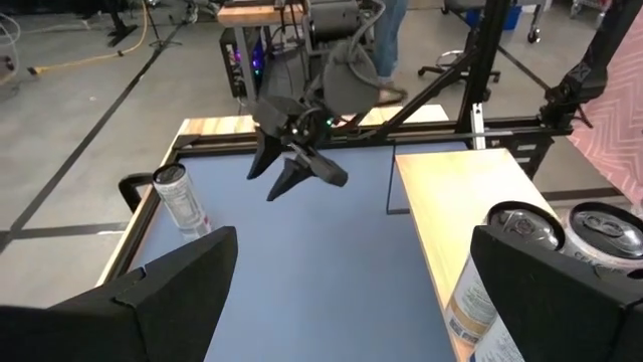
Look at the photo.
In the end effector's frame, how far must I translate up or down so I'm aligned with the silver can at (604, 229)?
6.5 cm down
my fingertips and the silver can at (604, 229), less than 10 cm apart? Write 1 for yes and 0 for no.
0
